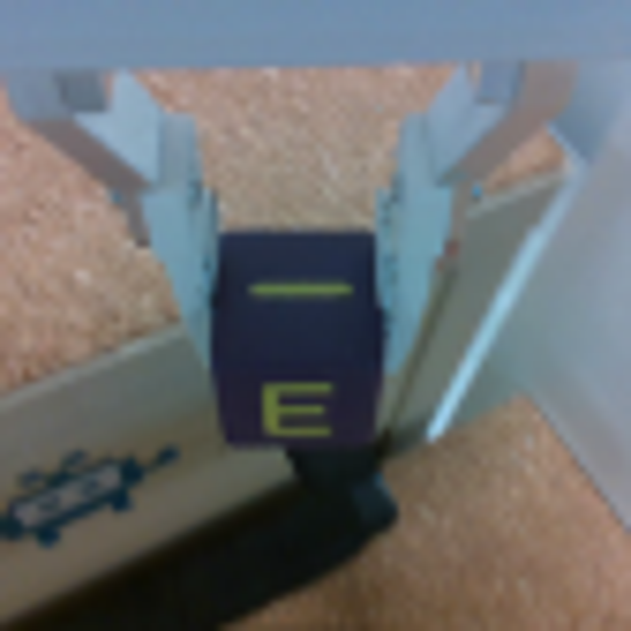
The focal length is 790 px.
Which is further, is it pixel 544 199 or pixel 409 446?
pixel 409 446

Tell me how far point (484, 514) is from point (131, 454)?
227 millimetres

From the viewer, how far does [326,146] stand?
0.28 metres

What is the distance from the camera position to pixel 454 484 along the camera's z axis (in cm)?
46.5

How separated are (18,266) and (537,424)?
0.34m

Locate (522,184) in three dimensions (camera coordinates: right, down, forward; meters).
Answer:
(0.072, -0.048, 0.287)

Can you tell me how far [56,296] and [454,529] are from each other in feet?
0.94

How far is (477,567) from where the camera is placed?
44.3 cm

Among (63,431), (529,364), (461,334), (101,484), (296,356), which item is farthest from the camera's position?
(529,364)

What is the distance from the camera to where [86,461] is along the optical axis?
304mm

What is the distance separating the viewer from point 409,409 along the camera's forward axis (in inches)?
18.32

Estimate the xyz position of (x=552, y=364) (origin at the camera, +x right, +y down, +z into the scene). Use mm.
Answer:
(134, 28, 464)

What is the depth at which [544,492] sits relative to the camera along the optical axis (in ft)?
1.53

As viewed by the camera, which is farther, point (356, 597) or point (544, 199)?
point (356, 597)

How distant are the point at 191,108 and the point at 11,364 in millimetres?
108

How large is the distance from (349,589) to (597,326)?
193 millimetres

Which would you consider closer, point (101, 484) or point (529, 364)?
point (101, 484)

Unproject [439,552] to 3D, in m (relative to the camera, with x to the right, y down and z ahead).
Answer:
(0.065, 0.132, 0.445)

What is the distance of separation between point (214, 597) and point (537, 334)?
258mm

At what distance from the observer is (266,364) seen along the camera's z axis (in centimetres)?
17.2

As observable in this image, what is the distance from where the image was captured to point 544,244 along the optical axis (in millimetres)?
428

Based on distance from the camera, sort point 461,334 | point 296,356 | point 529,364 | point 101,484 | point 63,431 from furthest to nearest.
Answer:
1. point 529,364
2. point 461,334
3. point 101,484
4. point 63,431
5. point 296,356

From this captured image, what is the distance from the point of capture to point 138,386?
0.27 m
